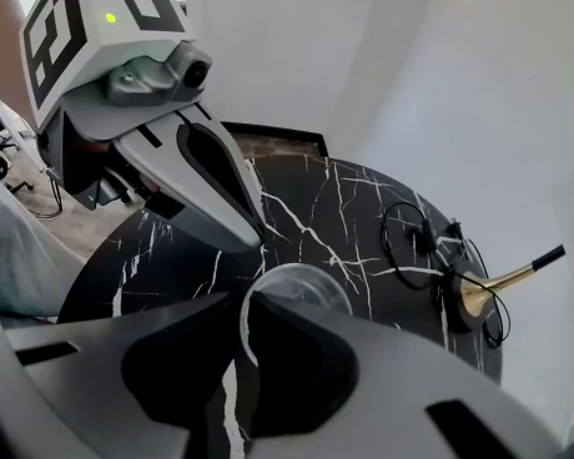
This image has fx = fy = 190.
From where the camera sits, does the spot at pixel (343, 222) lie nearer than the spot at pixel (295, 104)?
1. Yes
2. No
1

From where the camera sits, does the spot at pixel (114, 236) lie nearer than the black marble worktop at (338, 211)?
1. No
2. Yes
2

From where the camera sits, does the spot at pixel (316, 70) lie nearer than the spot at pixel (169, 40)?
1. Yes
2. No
2

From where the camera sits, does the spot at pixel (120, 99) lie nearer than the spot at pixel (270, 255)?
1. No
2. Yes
2

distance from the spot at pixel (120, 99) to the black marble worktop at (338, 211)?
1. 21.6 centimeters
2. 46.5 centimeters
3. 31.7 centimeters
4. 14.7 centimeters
3

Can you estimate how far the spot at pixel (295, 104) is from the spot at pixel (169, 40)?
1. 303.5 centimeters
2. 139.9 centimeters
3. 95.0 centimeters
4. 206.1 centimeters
2

